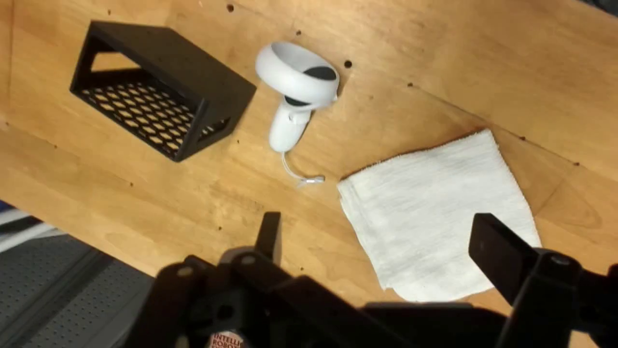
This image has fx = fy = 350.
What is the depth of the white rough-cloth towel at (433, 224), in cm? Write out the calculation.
Physical size: about 20.7 cm
Edge pixels: (369, 257), (516, 183)
Apparent size = sqrt((516 - 369)^2 + (257 - 183)^2) = 165 px
Depth = focal length * physical size / apparent size = 350 * 20.7 / 165 = 43.9 cm
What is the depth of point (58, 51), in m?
0.497
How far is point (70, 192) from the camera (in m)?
0.576
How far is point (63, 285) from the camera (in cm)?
110.4
